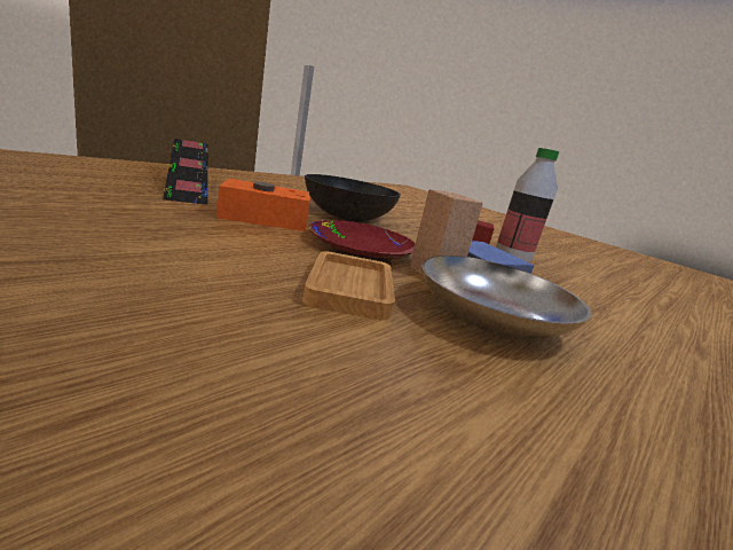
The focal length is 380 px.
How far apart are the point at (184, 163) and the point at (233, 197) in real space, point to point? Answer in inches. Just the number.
7.9
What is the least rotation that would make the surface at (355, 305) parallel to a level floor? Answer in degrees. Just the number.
89
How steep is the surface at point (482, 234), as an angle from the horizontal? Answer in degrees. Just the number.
90
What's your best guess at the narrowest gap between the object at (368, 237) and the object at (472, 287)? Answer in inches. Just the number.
2.4
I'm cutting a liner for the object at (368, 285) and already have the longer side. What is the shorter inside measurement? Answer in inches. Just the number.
2.3
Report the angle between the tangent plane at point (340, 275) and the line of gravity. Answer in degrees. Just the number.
90
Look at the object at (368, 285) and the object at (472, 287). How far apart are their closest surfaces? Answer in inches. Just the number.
1.1
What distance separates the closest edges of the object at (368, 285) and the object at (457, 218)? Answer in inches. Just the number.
2.0
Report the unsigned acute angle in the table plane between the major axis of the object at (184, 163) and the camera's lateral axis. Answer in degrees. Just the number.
68
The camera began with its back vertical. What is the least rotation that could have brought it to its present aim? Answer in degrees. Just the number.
19
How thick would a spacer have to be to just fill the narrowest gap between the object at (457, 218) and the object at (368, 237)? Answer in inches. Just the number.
0.2
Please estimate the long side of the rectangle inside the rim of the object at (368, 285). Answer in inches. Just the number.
3.6
